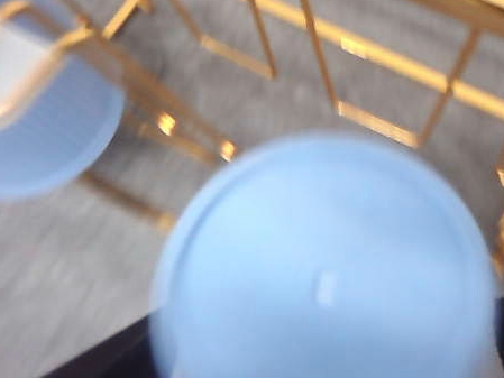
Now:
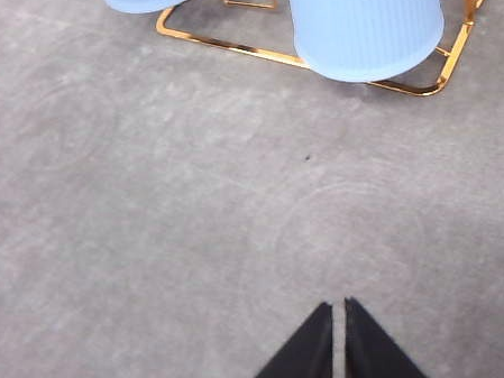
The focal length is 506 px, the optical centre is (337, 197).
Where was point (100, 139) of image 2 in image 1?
out of view
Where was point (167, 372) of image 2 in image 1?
out of view
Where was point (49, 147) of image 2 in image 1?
out of view
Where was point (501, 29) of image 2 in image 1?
out of view
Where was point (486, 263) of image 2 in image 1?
out of view
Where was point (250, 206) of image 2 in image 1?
out of view
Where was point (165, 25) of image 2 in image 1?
hidden
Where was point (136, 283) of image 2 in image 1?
out of view
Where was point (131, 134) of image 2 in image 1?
out of view
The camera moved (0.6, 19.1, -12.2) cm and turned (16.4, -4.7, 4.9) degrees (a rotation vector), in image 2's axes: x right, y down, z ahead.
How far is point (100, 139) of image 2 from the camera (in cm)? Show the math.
Same point in image 1: out of view, so can't triangulate
Depth by eye ≈ 34.0 cm
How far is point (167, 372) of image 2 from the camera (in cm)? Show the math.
Same point in image 1: out of view, so can't triangulate
Depth by eye ≈ 24.9 cm
